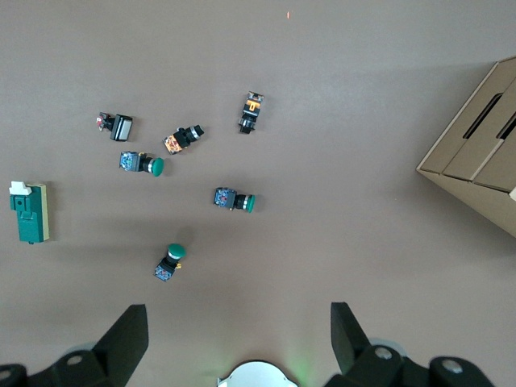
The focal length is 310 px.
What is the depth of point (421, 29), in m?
0.570
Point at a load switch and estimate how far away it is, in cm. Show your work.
Location: (30, 212)
Edge pixels: (27, 183), (31, 243)
Span in the image = sqrt((31 - 27)^2 + (243 - 183)^2) = 60 px
True span: about 12.5 cm
Depth = focal length * true span / span in the image = 310 * 12.5 / 60 = 64.6 cm
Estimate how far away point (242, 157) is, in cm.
63.0
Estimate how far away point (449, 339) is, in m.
0.694
